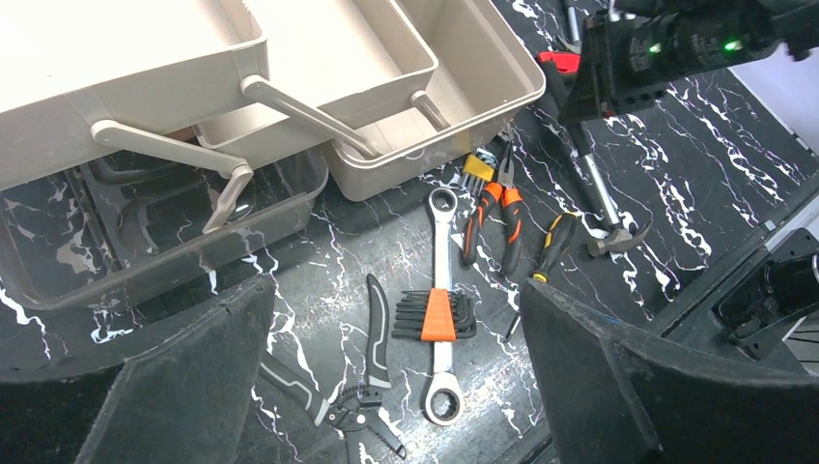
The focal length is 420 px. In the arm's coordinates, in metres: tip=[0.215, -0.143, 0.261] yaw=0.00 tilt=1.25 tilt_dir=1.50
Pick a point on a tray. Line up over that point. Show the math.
Tray: pixel (462, 26)
Spot straight below the gripper: (342, 353)
Gap right in the image ~ 0.105 m
Gap up in the image ~ 0.336 m
Image right, in the arm's axes = (cos(yaw), sin(yaw)) = (cos(0.00), sin(0.00)) = (1.000, 0.000)
Image up, in the arm's axes = (-sin(yaw), cos(yaw)) = (0.000, 1.000)
Move = gap right * image right + gap up * image up = 0.105 * (1.000, 0.000) + 0.336 * (0.000, 1.000) = (0.105, 0.336) m
New position = tip + move = (0.215, -0.143) + (0.105, 0.336) = (0.320, 0.193) m
Length of the move = sqrt(0.105**2 + 0.336**2) = 0.352 m
Lined up already (within 0.02 m)? 0.352 >= 0.02, so no
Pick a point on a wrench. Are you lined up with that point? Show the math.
Wrench: pixel (444, 386)
Spot straight below the gripper: (342, 353)
Gap right in the image ~ 0.091 m
Gap up in the image ~ -0.028 m
Image right, in the arm's axes = (cos(yaw), sin(yaw)) = (cos(0.00), sin(0.00)) = (1.000, 0.000)
Image up, in the arm's axes = (-sin(yaw), cos(yaw)) = (0.000, 1.000)
Move = gap right * image right + gap up * image up = 0.091 * (1.000, 0.000) + (-0.028) * (0.000, 1.000) = (0.091, -0.028) m
New position = tip + move = (0.215, -0.143) + (0.091, -0.028) = (0.306, -0.171) m
Length of the move = sqrt(0.091**2 + (-0.028)**2) = 0.095 m
Lined up (within 0.02 m)? 0.095 >= 0.02, so no
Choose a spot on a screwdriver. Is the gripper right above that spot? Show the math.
Screwdriver: pixel (561, 232)
Spot straight below the gripper: (342, 353)
Gap right in the image ~ 0.231 m
Gap up in the image ~ 0.132 m
Image right, in the arm's axes = (cos(yaw), sin(yaw)) = (cos(0.00), sin(0.00)) = (1.000, 0.000)
Image up, in the arm's axes = (-sin(yaw), cos(yaw)) = (0.000, 1.000)
Move = gap right * image right + gap up * image up = 0.231 * (1.000, 0.000) + 0.132 * (0.000, 1.000) = (0.231, 0.132) m
New position = tip + move = (0.215, -0.143) + (0.231, 0.132) = (0.446, -0.011) m
Length of the move = sqrt(0.231**2 + 0.132**2) = 0.266 m
Lined up (within 0.02 m)? 0.266 >= 0.02, so no
